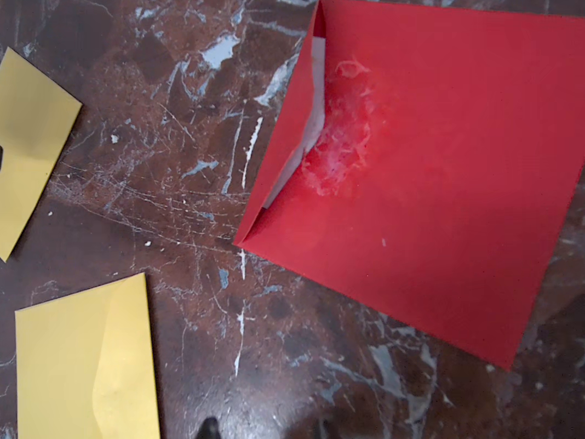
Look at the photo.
**In 'from the camera, the yellow envelope at <88, 420> is on the ___ of the red paper envelope at <417, 212>', which option is correct, left or right?**
Left

**From the camera's view, does putting your hand on the right side of the yellow envelope at <88, 420> and pushing move the yellow envelope at <88, 420> toward the red paper envelope at <417, 212>?**
No

